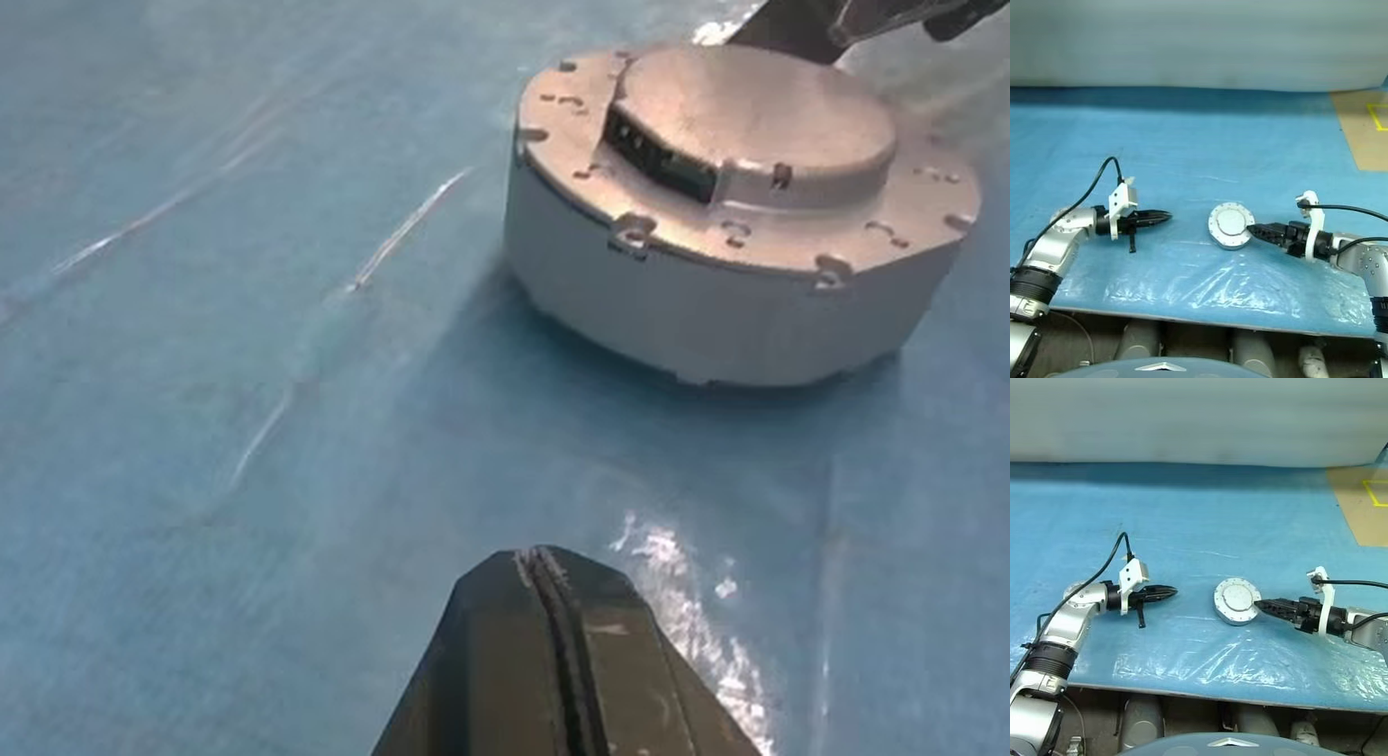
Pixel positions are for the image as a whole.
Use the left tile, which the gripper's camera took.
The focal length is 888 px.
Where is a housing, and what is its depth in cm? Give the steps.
Pixel: (698, 289)
Edge pixels: (510, 198), (966, 233)
Size in the image = √((966 - 510)² + (233 - 198)²) = 457 px
Physical size ≈ 8.9 cm
Distance = focal length × physical size / size in the image = 888 × 8.9 / 457 = 17.3 cm
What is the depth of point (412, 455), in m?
0.17
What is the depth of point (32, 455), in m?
0.17
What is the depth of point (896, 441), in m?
0.18
